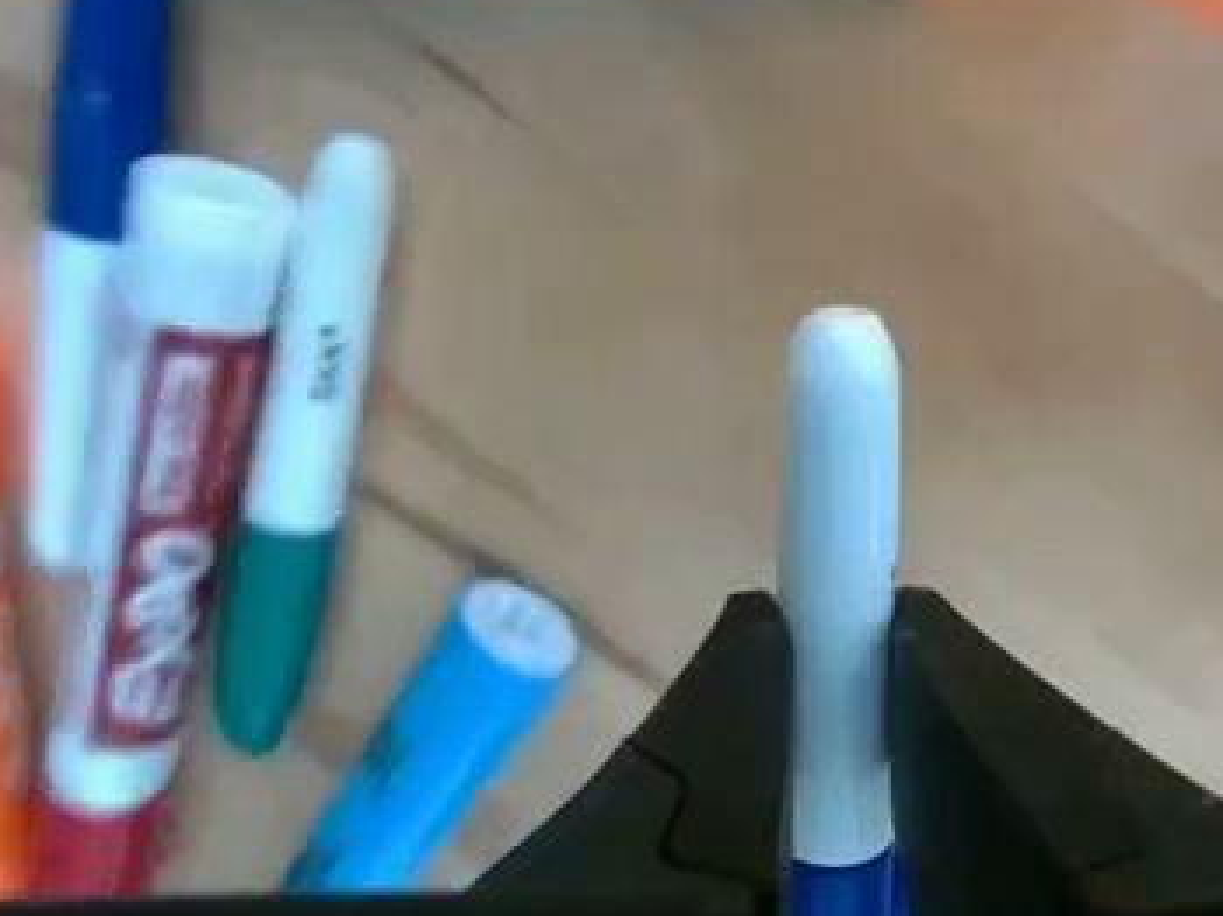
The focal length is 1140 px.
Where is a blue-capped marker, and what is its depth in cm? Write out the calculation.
Position in the image: (494, 673)
Edges: (383, 723), (481, 785)
Apparent size = √((481 - 383)² + (785 - 723)²) = 116 px
True size ≈ 1.5 cm
Distance from the camera = focal length × true size / apparent size = 1140 × 1.5 / 116 = 14.7 cm
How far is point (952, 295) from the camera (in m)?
0.136
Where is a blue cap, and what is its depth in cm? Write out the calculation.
Position in the image: (113, 68)
Edges: (58, 70), (166, 76)
Apparent size = √((166 - 58)² + (76 - 70)²) = 108 px
True size ≈ 1.2 cm
Distance from the camera = focal length × true size / apparent size = 1140 × 1.2 / 108 = 12.7 cm
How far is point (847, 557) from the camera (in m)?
0.097
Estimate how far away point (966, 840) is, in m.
0.084
